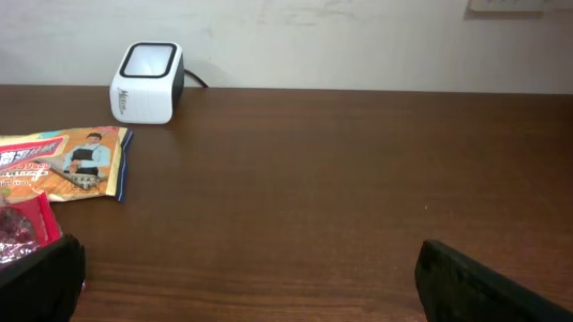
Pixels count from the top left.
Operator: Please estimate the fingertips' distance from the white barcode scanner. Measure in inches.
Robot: 16.8
